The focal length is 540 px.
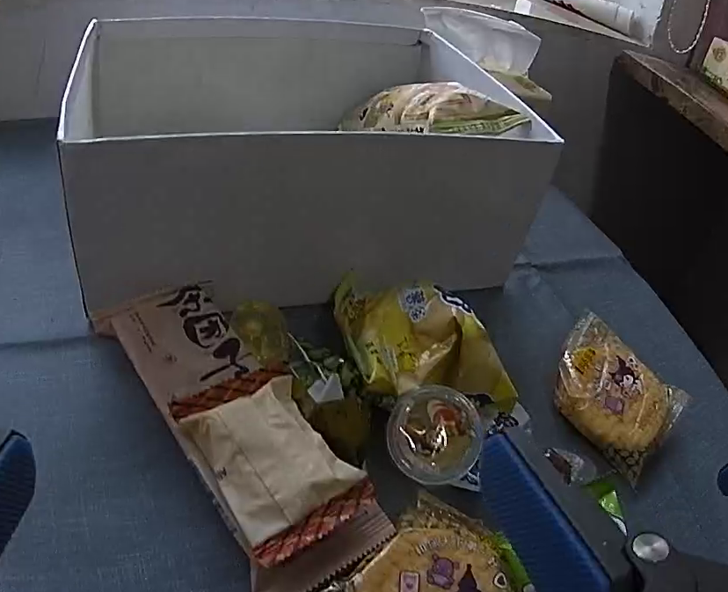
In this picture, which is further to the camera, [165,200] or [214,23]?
[214,23]

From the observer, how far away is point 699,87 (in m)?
0.653

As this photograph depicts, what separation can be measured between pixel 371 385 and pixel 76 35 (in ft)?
1.383

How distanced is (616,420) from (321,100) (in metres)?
0.344

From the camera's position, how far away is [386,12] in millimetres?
523

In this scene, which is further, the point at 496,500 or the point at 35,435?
the point at 35,435

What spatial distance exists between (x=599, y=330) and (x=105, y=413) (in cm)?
31.1

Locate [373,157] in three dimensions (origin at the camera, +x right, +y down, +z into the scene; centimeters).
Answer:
(0.6, -7.0, 27.0)

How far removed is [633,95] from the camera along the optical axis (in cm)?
75.6

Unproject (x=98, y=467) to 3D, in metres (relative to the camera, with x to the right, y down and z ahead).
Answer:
(-0.123, 0.084, 0.227)

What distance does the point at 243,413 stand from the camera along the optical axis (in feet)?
0.730

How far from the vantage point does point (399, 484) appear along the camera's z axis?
264mm

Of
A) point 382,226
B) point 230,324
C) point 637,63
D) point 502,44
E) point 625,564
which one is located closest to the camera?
point 625,564

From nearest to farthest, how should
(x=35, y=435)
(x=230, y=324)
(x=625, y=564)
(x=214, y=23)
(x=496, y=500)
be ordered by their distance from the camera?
(x=625, y=564) < (x=496, y=500) < (x=35, y=435) < (x=230, y=324) < (x=214, y=23)

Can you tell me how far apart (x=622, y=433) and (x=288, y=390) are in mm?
199

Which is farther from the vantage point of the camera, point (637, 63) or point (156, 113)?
point (637, 63)

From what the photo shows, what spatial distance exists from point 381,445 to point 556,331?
0.546 feet

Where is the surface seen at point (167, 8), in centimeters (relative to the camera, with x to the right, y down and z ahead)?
(-17.4, -27.1, 43.0)

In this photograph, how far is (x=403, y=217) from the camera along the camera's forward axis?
307 millimetres

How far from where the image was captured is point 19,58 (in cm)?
39.6

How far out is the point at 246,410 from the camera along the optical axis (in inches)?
8.79

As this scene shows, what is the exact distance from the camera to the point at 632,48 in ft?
2.258

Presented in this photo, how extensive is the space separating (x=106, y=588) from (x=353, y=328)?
17.1 centimetres
